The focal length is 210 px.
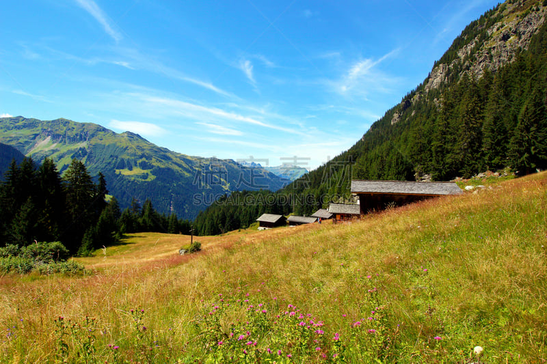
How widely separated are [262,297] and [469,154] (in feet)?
194

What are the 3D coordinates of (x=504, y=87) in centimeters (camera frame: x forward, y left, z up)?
(4800, -5233, 2140)

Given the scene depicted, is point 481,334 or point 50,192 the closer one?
point 481,334

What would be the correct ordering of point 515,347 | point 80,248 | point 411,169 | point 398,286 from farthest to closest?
point 411,169 → point 80,248 → point 398,286 → point 515,347

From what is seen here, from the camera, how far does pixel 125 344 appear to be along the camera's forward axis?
3037 millimetres

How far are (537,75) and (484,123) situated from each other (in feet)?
51.4

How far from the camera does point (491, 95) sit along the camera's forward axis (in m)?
46.4

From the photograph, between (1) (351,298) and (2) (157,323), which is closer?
(2) (157,323)

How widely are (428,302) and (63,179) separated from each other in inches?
2314

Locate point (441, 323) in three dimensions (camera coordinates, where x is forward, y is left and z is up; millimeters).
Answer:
(3336, -2645, -2231)

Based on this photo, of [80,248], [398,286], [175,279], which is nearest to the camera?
[398,286]

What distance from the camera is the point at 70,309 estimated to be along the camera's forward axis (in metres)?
3.88

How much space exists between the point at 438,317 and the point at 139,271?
32.6ft

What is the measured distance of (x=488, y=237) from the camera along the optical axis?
5.62 metres

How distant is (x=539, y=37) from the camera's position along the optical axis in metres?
70.3

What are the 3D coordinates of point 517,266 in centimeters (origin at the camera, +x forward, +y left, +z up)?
(404, -466, -160)

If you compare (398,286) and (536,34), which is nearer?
(398,286)

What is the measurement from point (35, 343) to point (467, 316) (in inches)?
252

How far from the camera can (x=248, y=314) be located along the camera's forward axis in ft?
12.4

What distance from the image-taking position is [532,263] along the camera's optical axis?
3.97 m

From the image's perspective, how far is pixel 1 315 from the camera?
3.62m

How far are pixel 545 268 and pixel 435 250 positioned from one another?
7.34 ft

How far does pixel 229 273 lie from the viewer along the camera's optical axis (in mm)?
7312
